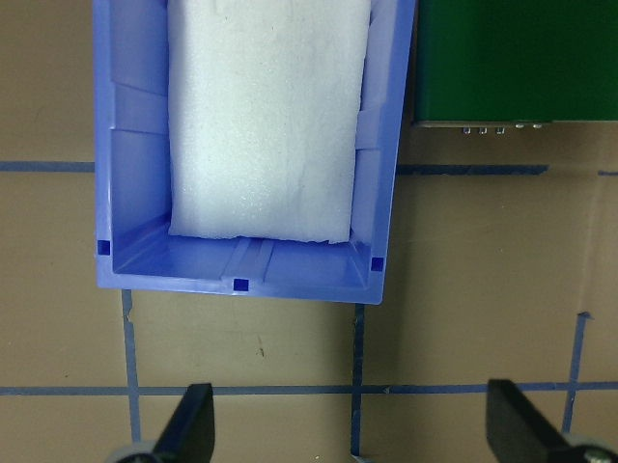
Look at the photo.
axial distance tip to the foam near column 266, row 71 (cm): 23.9
Own-frame vertical fingertip shift toward the foam: up
required lateral move for the foam: left
